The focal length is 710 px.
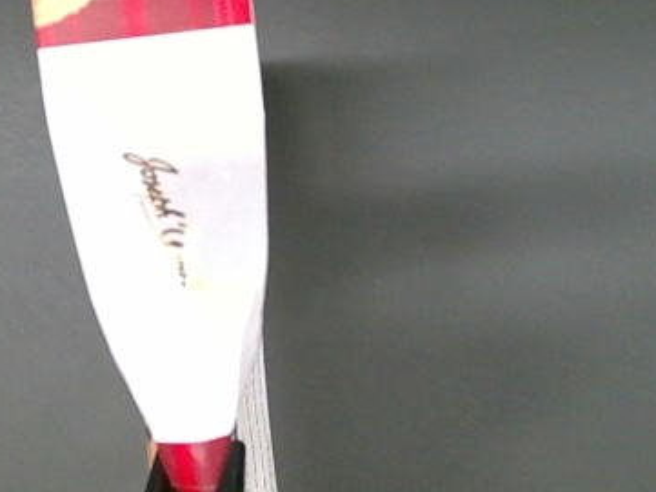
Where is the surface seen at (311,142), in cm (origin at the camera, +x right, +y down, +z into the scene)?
(-0.6, -3.7, 25.5)

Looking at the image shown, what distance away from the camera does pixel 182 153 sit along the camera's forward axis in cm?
11.3

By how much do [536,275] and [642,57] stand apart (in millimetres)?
85

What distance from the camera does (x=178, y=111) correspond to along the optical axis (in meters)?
0.11

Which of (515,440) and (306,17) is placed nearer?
(306,17)

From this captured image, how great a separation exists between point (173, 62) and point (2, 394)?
200 millimetres

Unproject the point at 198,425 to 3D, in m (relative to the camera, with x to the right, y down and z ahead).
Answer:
(-0.023, 0.031, 0.121)

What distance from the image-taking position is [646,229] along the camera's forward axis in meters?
0.27

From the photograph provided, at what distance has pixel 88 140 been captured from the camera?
0.362 feet

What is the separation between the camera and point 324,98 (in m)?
0.25

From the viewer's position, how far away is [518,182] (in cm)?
26.6

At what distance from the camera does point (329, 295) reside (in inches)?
10.48

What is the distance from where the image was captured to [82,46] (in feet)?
0.35

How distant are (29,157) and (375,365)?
0.15 metres

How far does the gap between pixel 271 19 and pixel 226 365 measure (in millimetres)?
162

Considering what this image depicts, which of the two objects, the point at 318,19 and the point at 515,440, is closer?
the point at 318,19

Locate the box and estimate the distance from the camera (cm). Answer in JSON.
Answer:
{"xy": [155, 196], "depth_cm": 11.3}

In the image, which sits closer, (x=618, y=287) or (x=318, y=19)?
(x=318, y=19)
